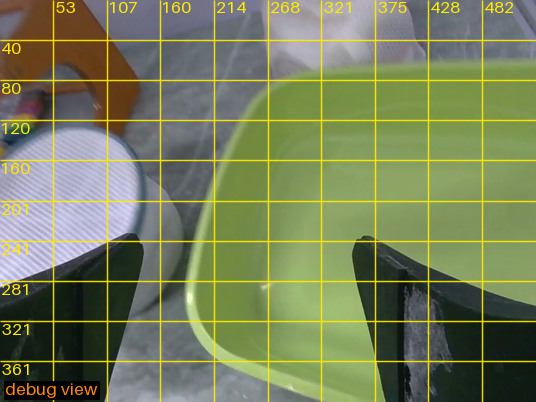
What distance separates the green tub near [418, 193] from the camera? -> ~34.5 cm
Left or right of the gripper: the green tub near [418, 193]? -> right
